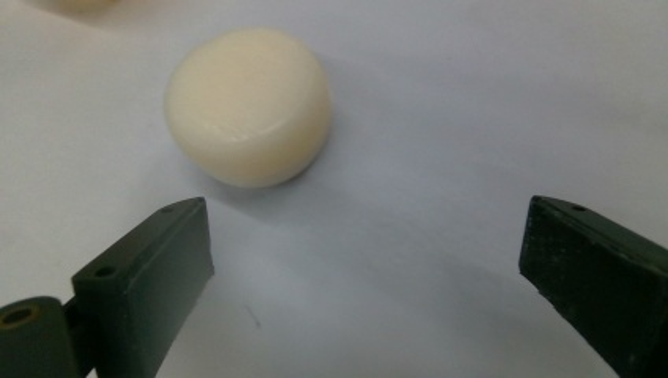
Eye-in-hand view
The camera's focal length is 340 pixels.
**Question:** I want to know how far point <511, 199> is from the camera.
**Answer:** 142 millimetres.

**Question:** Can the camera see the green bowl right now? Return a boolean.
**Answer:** False

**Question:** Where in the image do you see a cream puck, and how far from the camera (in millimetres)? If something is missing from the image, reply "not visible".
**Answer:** <246, 106>, 126 millimetres

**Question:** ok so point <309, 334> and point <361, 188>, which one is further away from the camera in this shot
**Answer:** Point <361, 188>.

